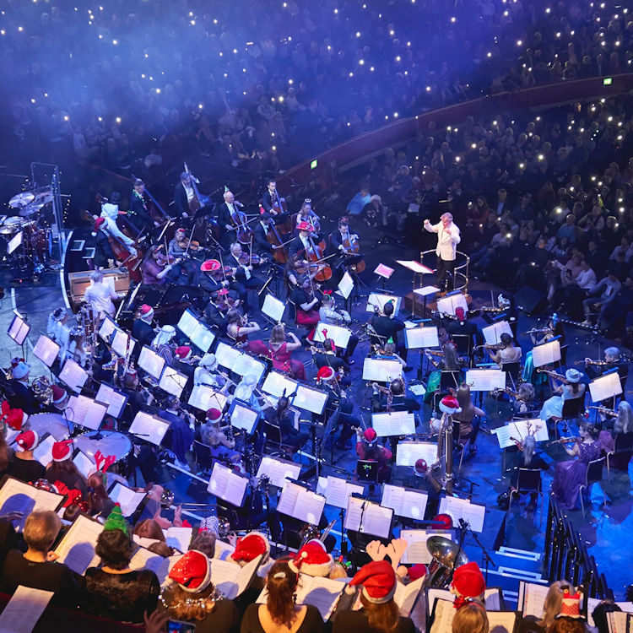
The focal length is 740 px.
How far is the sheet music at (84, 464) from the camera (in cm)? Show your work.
Endpoints: (76, 453), (93, 473)
Actual size ≈ 31.3 cm
Size in pixels = √((93 − 76)² + (473 − 453)²) = 26 px
Distance = focal length × actual size / size in pixels = 740 × 31.3 / 26 = 890.8 cm
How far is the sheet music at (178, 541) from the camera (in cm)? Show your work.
Endpoints: (164, 535), (192, 535)
Actual size ≈ 27.9 cm
Size in pixels = 192 − 164 = 28 px
Distance = focal length × actual size / size in pixels = 740 × 27.9 / 28 = 737.4 cm
